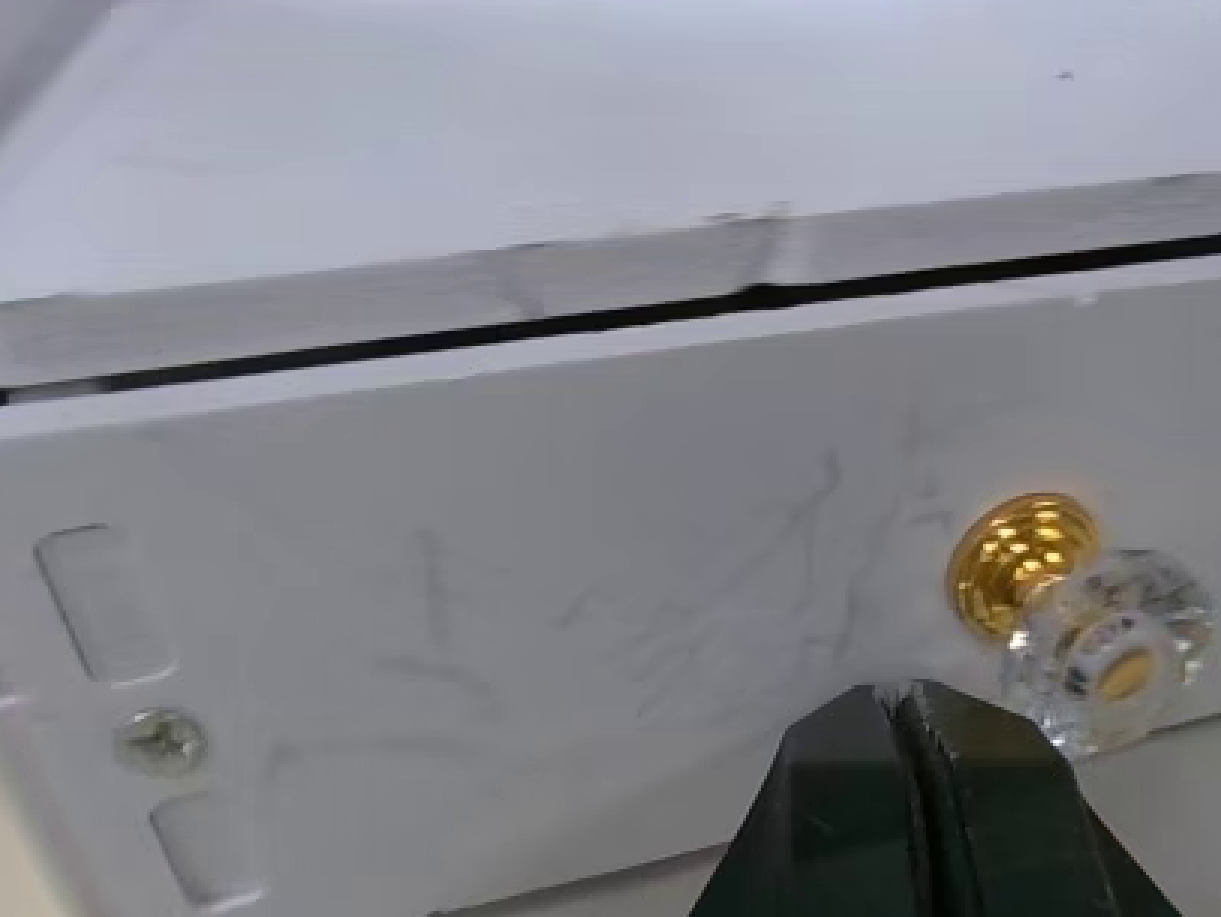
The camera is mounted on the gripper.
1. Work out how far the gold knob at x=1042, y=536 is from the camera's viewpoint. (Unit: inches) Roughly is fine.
I'd say 4 inches.
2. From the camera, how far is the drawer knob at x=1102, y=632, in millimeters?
Its depth is about 94 millimeters.
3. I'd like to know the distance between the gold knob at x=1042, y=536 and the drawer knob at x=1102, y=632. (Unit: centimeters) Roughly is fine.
1 centimeter or so.
